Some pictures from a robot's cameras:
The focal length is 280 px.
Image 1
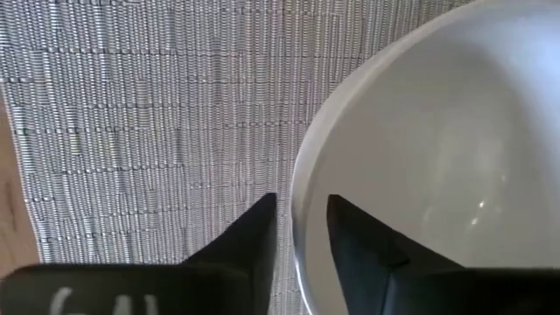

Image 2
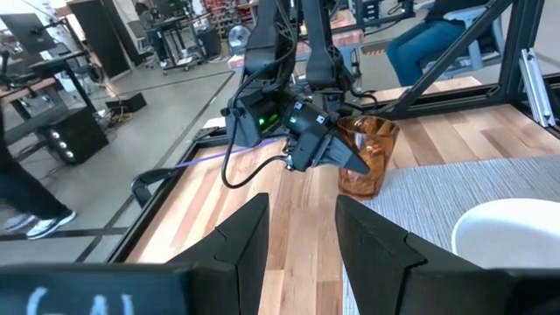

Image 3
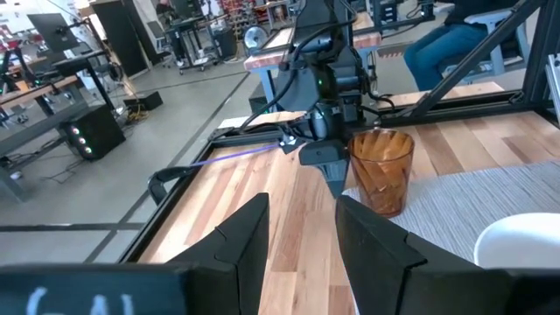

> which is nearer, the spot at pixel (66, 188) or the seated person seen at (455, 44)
The seated person seen at (455, 44), it seems.
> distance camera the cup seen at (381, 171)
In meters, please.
Estimated at 0.407 m.
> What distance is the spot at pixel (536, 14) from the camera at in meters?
It's about 0.554 m away.
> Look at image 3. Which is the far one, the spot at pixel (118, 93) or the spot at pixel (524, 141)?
The spot at pixel (118, 93).
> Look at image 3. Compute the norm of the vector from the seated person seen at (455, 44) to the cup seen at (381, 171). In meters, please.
I get 1.548 m.
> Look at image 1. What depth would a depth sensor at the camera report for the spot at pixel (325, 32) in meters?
That's 0.154 m.
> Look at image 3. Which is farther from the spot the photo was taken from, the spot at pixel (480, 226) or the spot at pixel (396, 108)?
Looks like the spot at pixel (396, 108).
